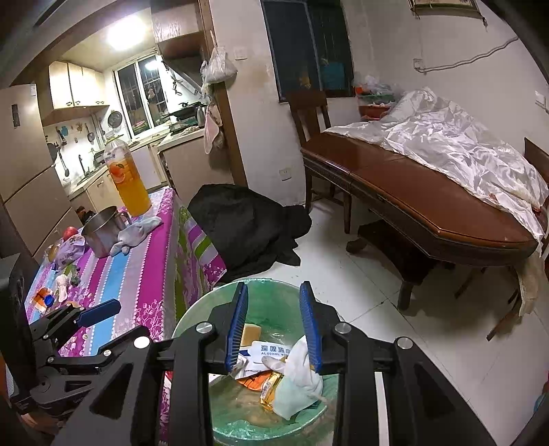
Estimate the camera's range to the green-lined trash bin @ column 260, row 282. Report lengths in metres.
0.327 metres

Distance between the green-lined trash bin @ column 260, row 282 and the white glove @ column 298, row 374 please
Report lengths in metres.
0.155 metres

distance the alcohol wipe pack @ column 271, row 352 and the surface at column 389, row 347
Report lengths in metres.
0.314 metres

Which one's nearer, the alcohol wipe pack @ column 271, row 352 or the surface at column 407, row 172?
the alcohol wipe pack @ column 271, row 352

camera to the white glove @ column 298, row 374 distance pls
Report lengths in metres.
0.254 metres

